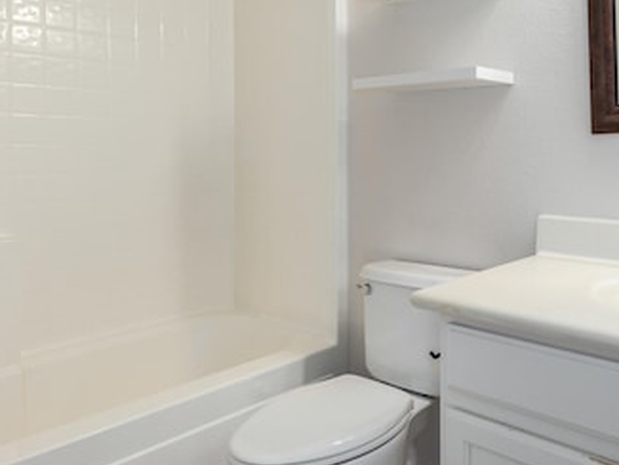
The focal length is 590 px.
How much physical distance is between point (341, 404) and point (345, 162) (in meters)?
0.89

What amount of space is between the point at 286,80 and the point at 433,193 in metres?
0.81

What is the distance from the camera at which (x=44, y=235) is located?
7.34 feet

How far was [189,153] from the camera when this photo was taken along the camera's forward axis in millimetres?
2521

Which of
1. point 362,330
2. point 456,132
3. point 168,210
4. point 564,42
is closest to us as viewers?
point 564,42

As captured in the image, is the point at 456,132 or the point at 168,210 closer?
the point at 456,132

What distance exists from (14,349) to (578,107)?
191 centimetres

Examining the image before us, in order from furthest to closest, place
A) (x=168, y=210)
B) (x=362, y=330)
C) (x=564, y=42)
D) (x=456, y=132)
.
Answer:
(x=168, y=210) > (x=362, y=330) > (x=456, y=132) > (x=564, y=42)

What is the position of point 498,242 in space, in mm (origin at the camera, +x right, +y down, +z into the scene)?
(550, 31, 1644)

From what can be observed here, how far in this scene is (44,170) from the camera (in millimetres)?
2212

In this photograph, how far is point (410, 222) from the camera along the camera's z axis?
1901 mm

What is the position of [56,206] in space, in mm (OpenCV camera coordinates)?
(-862, -99, 2250)

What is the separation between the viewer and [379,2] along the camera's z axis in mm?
1905

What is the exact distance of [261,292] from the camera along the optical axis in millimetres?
2498

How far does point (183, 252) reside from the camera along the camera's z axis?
2558 millimetres

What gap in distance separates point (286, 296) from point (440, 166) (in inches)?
34.9

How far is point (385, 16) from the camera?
1.90 metres

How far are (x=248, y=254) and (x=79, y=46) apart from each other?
3.27 feet

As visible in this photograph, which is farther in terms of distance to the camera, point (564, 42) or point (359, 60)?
point (359, 60)

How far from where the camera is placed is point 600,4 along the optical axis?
131 centimetres

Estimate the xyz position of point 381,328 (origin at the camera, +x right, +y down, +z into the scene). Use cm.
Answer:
(23, 29, 178)

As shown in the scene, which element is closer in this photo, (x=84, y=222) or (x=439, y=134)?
(x=439, y=134)

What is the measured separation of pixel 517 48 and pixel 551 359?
3.08 ft
